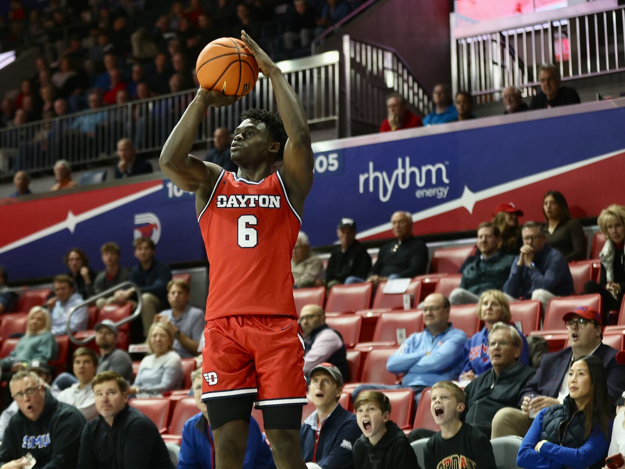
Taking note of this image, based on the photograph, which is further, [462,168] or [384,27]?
[384,27]

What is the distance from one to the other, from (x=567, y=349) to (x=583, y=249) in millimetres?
2356

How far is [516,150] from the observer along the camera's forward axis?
9210mm

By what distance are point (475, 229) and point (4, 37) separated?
11.4 m

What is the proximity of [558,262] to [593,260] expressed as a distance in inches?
22.5

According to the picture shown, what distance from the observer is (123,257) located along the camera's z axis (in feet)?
37.2

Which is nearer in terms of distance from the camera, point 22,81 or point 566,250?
point 566,250

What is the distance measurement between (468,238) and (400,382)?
296cm

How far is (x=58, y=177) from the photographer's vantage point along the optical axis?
1204 cm

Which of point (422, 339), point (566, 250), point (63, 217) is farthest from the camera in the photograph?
point (63, 217)

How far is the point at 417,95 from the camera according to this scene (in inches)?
476

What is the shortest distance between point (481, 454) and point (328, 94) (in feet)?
22.3

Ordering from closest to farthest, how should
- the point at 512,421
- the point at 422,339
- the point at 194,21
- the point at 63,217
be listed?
the point at 512,421 < the point at 422,339 < the point at 63,217 < the point at 194,21

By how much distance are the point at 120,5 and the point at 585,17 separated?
8707 mm

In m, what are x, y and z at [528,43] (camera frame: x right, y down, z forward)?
(2.63, -2.33, 11.26)

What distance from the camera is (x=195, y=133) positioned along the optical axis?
12.1ft

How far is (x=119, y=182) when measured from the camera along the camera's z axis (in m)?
11.5

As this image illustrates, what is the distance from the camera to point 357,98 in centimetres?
1091

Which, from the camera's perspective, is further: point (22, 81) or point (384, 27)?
point (22, 81)

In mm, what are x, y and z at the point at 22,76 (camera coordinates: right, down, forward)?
(-5111, -2782, 16164)

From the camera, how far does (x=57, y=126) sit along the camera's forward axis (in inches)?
513

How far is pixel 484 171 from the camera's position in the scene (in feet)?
30.6

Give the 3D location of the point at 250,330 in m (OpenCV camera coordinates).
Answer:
(-0.24, 0.37, 3.54)
